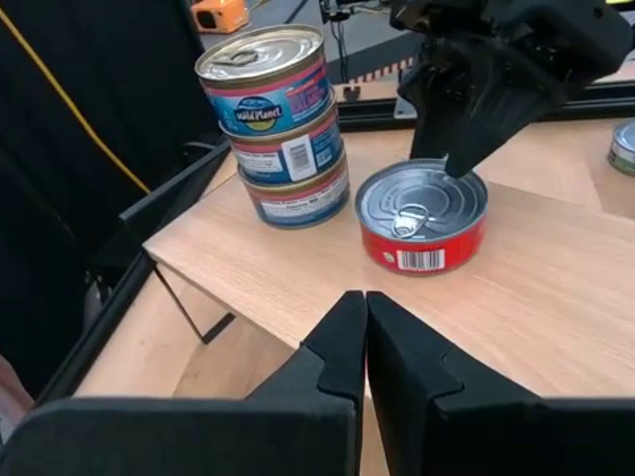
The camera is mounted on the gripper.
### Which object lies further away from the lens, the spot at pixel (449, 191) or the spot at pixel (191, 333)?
The spot at pixel (191, 333).

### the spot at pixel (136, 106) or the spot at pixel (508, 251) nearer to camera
The spot at pixel (508, 251).

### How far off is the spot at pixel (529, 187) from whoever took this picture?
Roughly 53.8cm.

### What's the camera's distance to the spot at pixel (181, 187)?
Roughly 38.0cm.

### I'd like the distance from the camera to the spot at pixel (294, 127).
Roughly 27.3cm.

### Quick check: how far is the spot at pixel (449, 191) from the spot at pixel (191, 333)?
Roughly 33.6cm.

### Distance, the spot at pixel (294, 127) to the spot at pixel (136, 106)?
Roughly 159.7cm.

